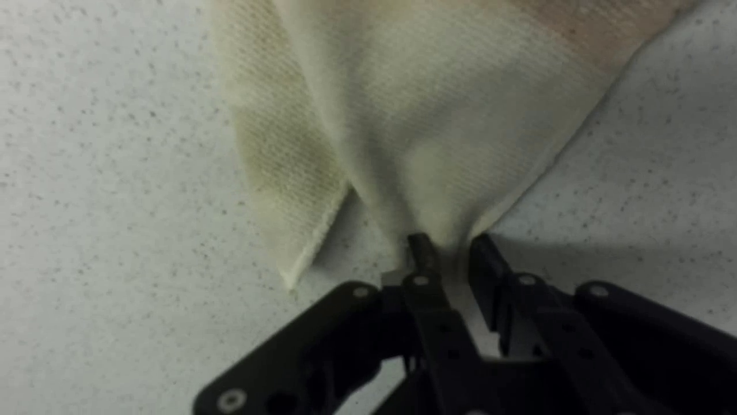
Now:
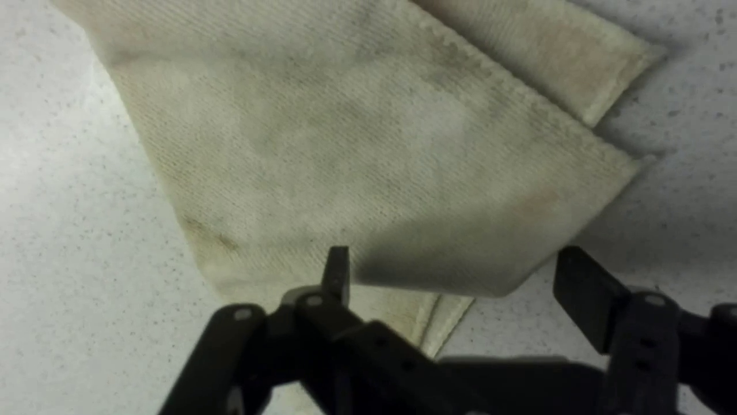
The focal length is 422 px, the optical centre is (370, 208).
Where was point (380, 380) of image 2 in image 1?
on the gripper
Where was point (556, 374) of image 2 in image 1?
on the gripper
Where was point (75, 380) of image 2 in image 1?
out of view
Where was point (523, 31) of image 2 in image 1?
out of view
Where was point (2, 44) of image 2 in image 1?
out of view
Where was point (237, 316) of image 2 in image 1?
on the gripper
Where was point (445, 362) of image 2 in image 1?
on the gripper
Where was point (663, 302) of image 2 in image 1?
on the gripper
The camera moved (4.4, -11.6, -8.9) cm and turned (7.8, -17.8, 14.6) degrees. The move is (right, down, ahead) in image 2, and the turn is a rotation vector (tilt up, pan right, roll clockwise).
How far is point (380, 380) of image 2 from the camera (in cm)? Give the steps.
In image 1: it moves with the camera, so can't triangulate
Depth ≈ 8.4 cm
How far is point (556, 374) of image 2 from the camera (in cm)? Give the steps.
In image 1: it moves with the camera, so can't triangulate
Depth ≈ 9.2 cm
